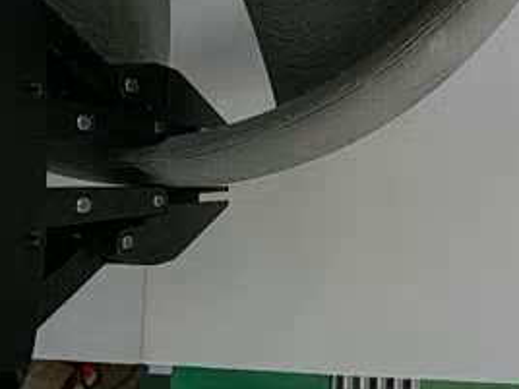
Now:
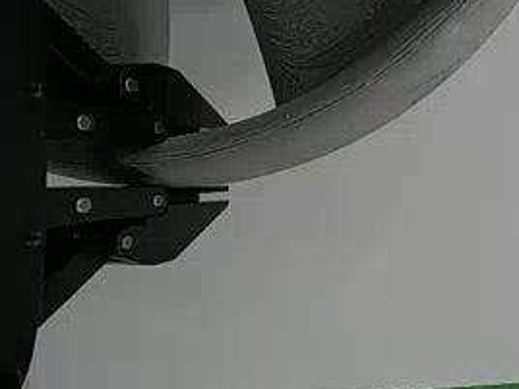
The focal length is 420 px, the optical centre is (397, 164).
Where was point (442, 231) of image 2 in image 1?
[490, 255]
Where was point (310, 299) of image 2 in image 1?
[379, 296]
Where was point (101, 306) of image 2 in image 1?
[211, 281]
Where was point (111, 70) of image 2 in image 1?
on the gripper
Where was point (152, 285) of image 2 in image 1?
[254, 269]
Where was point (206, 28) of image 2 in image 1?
hidden
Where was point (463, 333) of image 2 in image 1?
[497, 338]
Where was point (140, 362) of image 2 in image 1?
[235, 330]
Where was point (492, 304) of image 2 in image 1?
out of view
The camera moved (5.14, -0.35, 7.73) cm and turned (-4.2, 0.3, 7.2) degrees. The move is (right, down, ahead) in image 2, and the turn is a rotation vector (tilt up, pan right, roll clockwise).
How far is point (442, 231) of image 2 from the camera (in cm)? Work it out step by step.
In image 1: (490, 255)
Lens distortion: small
With the camera's turn undone = (490, 255) rotated by (4.2, -0.3, -7.2) degrees = (495, 211)
Disparity in x = 495 − 442 = 53 px
Pixels from centre = 495 − 397 = 98 px
Depth = (focal length × move right − pixels from centre × move ahead) ÷ disparity = (420 × 5.14 − 98 × 7.73) ÷ 53 = (2158.8 − 757.54) ÷ 53 = 1401.26 ÷ 53 = 26.4 cm
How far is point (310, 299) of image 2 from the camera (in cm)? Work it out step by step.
In image 1: (379, 296)
Lens distortion: small
With the camera's turn undone = (379, 296) rotated by (4.2, -0.3, -7.2) degrees = (392, 264)
Disparity in x = 392 − 310 = 82 px
Pixels from centre = 392 − 397 = -5 px
Depth = (focal length × move right − pixels from centre × move ahead) ÷ disparity = (420 × 5.14 − (-5) × 7.73) ÷ 82 = (2158.8 − (-38.65)) ÷ 82 = 2197.45 ÷ 82 = 26.8 cm
